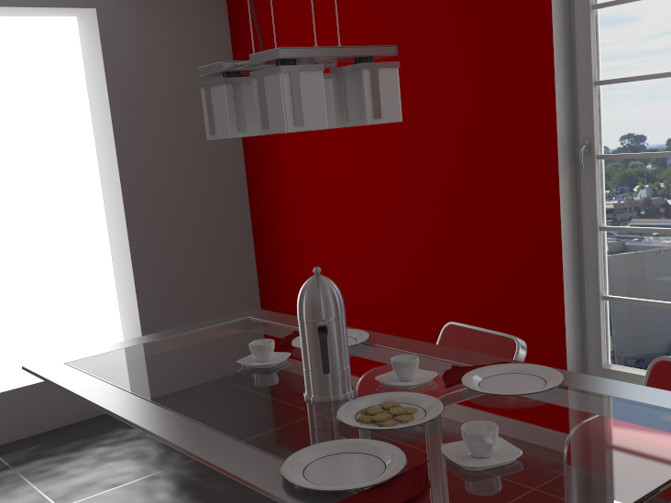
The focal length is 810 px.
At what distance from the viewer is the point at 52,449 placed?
4.41 meters

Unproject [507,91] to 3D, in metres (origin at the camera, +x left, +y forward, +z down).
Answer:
(-0.77, 3.70, -0.72)

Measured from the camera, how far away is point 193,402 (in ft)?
5.95

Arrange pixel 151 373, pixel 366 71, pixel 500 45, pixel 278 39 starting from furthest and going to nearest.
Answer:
pixel 278 39 > pixel 500 45 > pixel 151 373 > pixel 366 71

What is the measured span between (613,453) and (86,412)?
408 centimetres

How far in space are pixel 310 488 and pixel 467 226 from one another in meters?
2.86

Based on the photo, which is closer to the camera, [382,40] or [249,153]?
[382,40]

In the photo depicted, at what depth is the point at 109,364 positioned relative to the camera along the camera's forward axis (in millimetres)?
2216

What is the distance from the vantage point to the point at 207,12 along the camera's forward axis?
17.2 feet

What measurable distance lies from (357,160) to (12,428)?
8.17 feet

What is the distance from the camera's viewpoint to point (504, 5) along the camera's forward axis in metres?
3.64

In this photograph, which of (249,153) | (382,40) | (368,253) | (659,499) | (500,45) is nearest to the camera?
(659,499)

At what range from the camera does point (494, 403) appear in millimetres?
1633

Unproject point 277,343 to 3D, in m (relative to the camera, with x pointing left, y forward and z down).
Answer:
(0.16, 2.27, 0.26)

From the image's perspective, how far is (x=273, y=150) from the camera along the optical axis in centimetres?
519

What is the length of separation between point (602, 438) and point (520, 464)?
0.18 metres

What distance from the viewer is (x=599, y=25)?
3434mm

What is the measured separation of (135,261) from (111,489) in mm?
1623

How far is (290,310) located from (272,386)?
11.4 feet

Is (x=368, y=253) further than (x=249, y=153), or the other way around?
(x=249, y=153)

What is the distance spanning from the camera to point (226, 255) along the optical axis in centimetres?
543

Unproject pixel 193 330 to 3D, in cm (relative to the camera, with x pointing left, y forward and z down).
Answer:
(44, 253, 25)

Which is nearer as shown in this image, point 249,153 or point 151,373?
point 151,373
